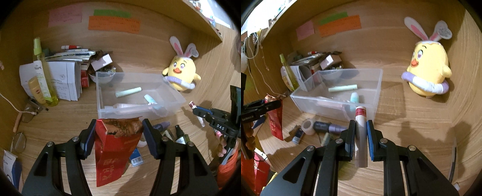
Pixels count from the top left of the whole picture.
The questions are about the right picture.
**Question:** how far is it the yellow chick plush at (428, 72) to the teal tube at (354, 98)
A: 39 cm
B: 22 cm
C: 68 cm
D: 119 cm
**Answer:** B

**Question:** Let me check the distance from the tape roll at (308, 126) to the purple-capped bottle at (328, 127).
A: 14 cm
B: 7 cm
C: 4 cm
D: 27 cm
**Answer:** B

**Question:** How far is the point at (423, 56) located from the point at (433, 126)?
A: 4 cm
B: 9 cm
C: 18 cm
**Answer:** C

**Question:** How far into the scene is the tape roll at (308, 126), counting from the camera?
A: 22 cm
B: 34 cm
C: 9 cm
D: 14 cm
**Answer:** A

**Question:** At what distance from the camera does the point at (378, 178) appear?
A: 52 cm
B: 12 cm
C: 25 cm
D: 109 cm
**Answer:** B

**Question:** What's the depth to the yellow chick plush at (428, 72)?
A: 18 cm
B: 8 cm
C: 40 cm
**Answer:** A

